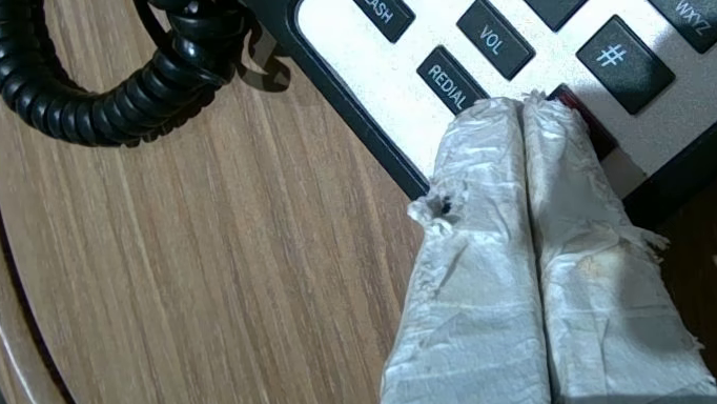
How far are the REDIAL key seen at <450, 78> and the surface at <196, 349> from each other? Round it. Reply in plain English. The distance of the REDIAL key seen at <450, 78> from the surface at <196, 349> is about 13 cm.
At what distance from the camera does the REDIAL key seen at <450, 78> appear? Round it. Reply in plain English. Measured from the camera, the REDIAL key seen at <450, 78> is 13 cm away.
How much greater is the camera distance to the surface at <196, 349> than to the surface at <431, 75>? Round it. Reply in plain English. From the camera, the surface at <196, 349> is more distant than the surface at <431, 75> by 9 cm.
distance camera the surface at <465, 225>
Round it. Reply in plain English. The surface at <465, 225> is at a depth of 9 cm.
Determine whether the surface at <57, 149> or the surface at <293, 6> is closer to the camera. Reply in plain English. Weighing the surface at <57, 149> against the surface at <293, 6> for camera distance, the nearer is the surface at <293, 6>.
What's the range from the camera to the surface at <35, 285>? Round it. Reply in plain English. From the look of it, the surface at <35, 285> is 25 cm from the camera.
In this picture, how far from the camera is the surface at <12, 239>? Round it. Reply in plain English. The range from the camera to the surface at <12, 239> is 26 cm.
